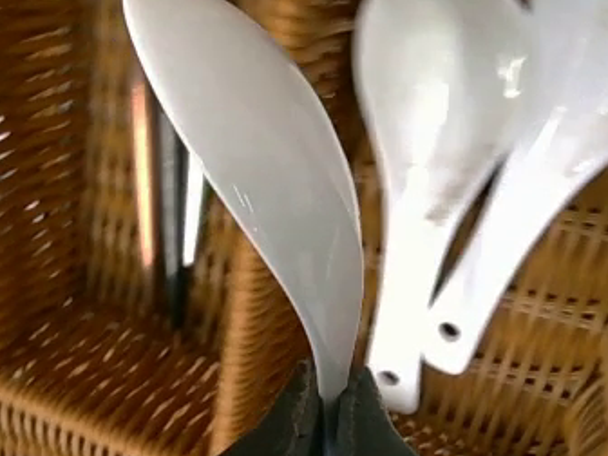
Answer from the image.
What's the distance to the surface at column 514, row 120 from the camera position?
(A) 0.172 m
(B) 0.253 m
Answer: (A)
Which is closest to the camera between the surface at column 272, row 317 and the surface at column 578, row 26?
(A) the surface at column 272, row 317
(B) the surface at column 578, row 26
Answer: (B)
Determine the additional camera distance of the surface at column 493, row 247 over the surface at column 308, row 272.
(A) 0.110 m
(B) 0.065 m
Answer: (B)
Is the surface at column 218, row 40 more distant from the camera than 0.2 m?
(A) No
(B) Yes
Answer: (A)
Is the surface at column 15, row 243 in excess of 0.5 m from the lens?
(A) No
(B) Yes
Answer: (A)
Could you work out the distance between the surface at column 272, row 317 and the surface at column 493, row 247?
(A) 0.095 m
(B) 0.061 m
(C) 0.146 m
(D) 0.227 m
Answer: (B)
